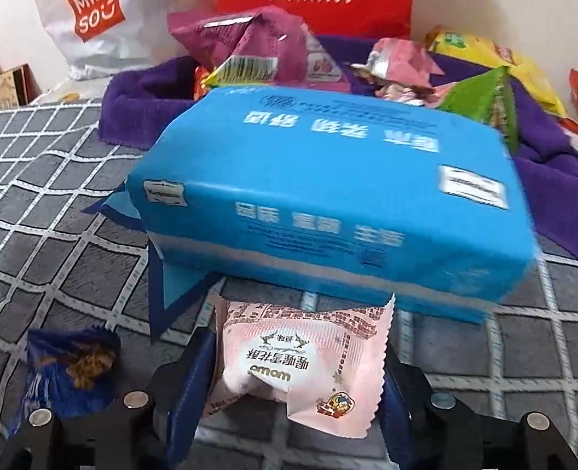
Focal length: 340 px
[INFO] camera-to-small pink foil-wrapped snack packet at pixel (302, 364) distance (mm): 93
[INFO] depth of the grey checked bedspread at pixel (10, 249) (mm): 168
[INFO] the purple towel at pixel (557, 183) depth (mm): 149
